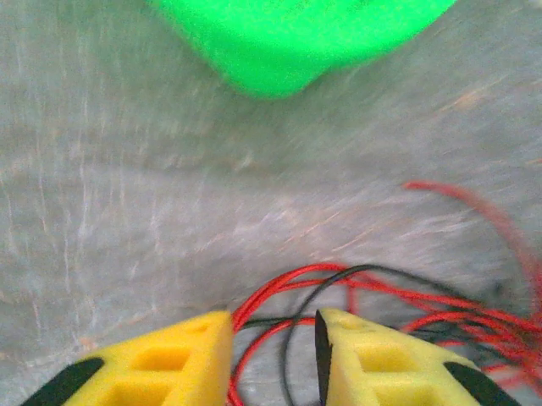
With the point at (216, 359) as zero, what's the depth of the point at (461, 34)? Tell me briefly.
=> 15.4 centimetres, approximately.
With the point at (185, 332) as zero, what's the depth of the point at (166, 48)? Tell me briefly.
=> 12.1 centimetres, approximately.
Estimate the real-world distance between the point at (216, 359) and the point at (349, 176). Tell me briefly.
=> Close to 14.6 centimetres.
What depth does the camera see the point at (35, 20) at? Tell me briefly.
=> 19.1 centimetres from the camera.
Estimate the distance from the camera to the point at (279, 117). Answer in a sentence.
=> I'd estimate 20.0 centimetres.
